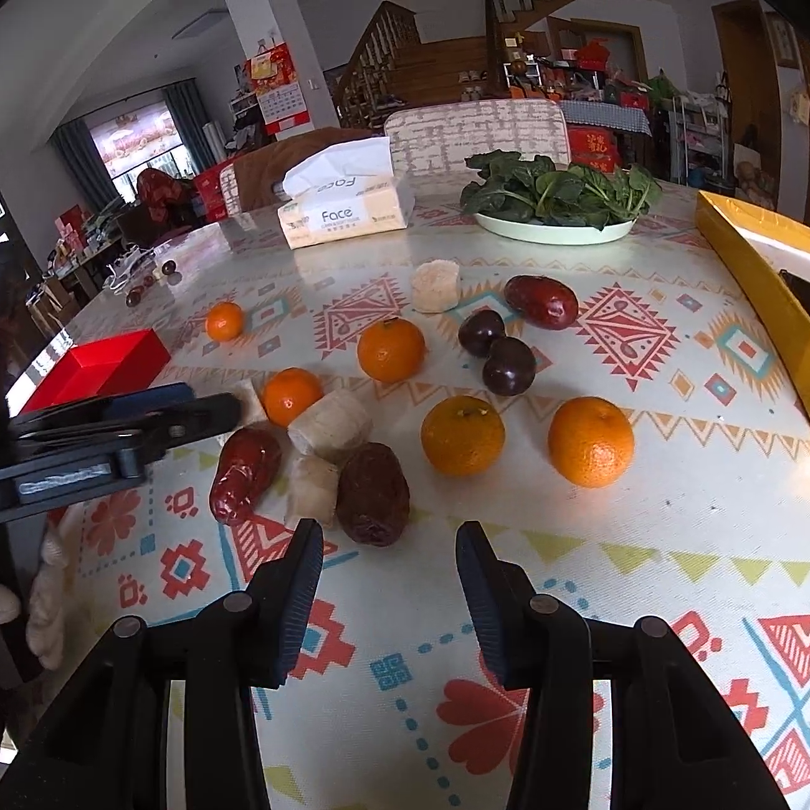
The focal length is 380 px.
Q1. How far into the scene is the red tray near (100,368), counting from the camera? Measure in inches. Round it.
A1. approximately 14 in

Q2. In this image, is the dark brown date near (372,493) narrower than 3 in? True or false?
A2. true

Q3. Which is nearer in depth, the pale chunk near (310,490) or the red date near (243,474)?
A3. the pale chunk

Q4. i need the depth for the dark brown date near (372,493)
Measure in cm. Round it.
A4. approximately 14 cm

